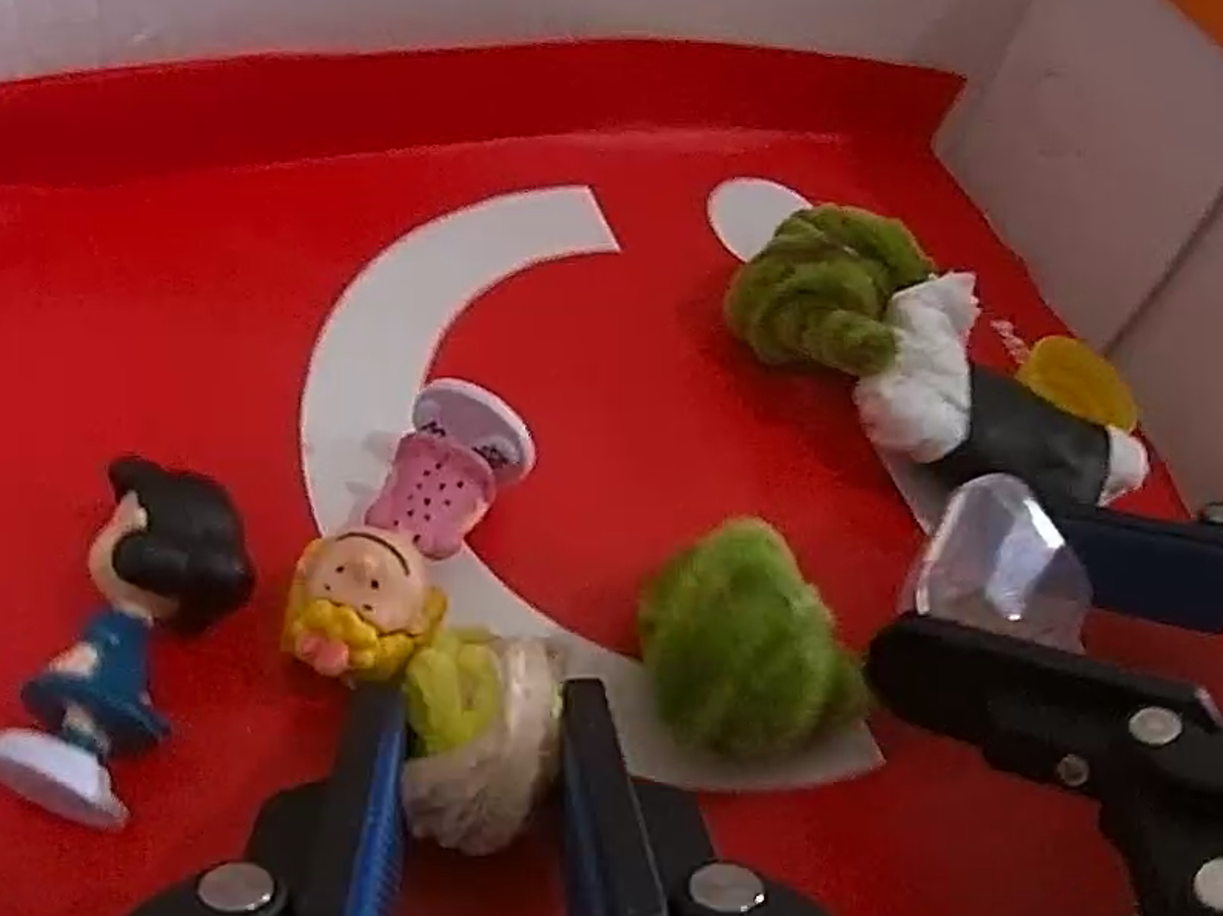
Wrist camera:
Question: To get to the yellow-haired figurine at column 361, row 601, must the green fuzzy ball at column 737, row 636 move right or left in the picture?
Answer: Left.

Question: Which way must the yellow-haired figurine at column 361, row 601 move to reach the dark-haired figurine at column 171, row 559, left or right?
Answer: Left.

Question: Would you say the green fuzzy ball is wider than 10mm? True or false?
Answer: True.

